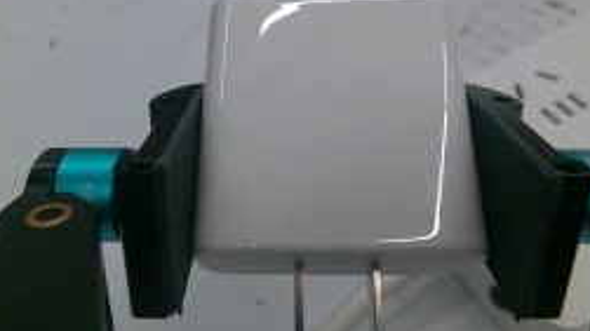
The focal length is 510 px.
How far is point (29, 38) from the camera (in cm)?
29.0
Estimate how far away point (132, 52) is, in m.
0.27
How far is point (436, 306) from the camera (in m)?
0.17
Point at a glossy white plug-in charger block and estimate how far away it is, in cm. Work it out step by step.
Location: (337, 186)
Opposite edges: (203, 133), (468, 133)
Apparent size = 468 - 203 = 265 px
Physical size ~ 4.0 cm
Depth = focal length * physical size / apparent size = 510 * 4.0 / 265 = 7.7 cm
